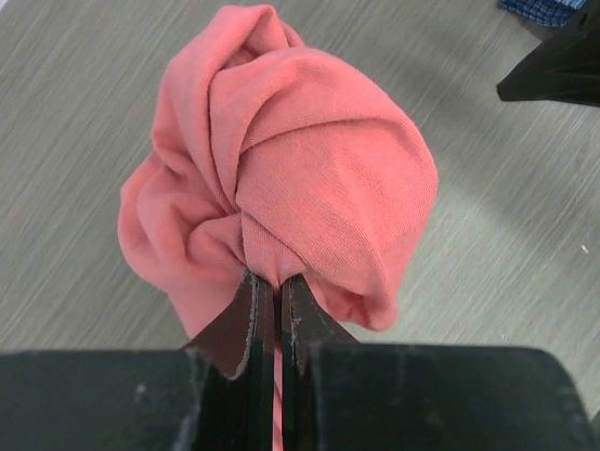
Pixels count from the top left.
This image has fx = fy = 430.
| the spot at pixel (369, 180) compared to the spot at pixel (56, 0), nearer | the spot at pixel (369, 180) |
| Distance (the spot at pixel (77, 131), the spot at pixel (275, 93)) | 35.7 centimetres |
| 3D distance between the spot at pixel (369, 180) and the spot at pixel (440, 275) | 29.2 centimetres |
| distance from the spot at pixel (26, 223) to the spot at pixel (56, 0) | 22.9 centimetres |
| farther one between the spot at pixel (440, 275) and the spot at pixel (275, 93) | the spot at pixel (440, 275) |
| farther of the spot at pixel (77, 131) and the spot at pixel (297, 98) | the spot at pixel (77, 131) |
